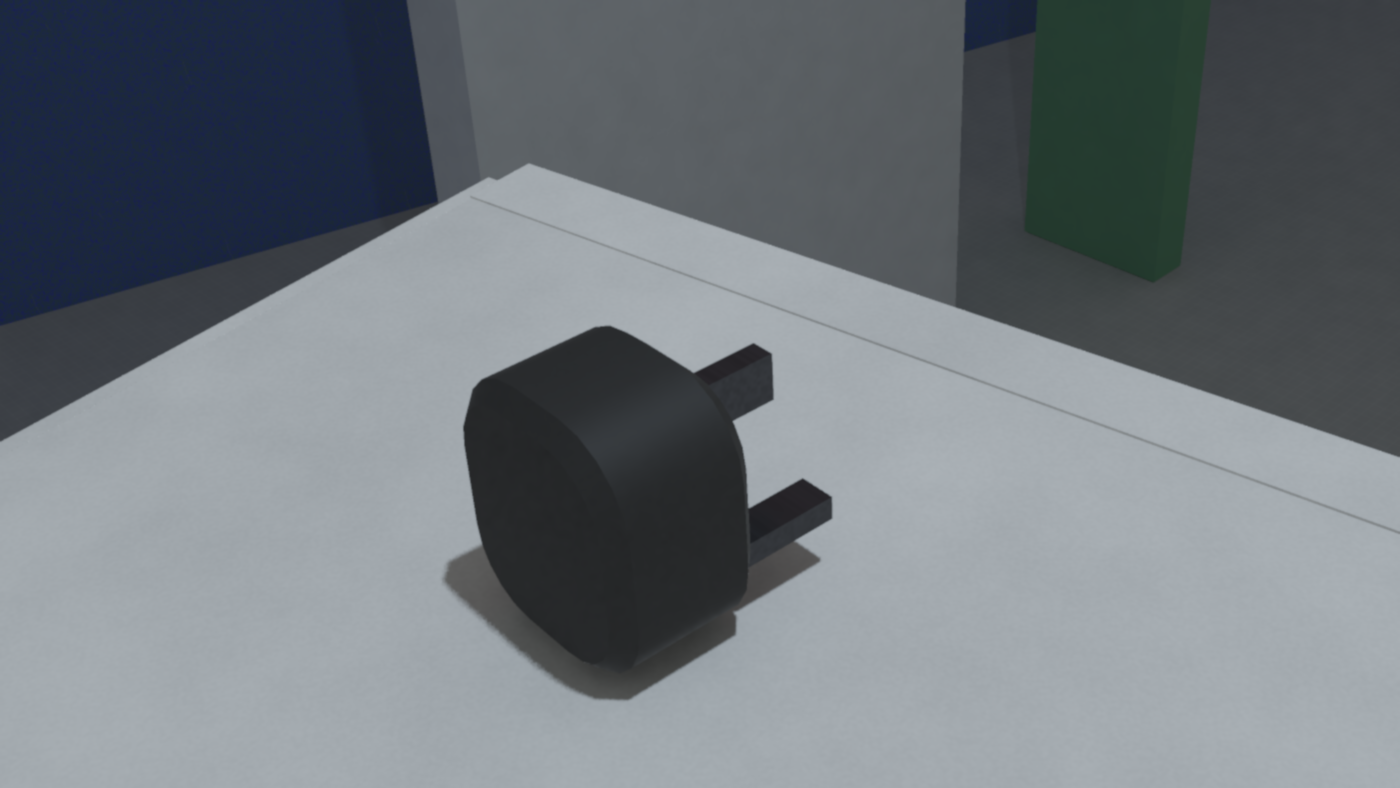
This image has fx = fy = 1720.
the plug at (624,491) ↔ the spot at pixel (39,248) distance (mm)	2973
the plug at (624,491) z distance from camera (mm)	215
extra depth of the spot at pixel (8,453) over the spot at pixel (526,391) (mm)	68
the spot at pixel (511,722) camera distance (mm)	232
